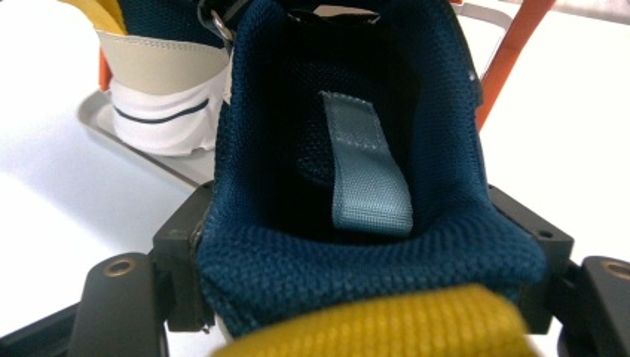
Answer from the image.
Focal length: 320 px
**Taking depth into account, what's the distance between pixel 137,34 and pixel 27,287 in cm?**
14.0

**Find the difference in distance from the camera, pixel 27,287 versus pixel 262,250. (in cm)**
10.1

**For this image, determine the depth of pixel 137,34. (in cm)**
15.0

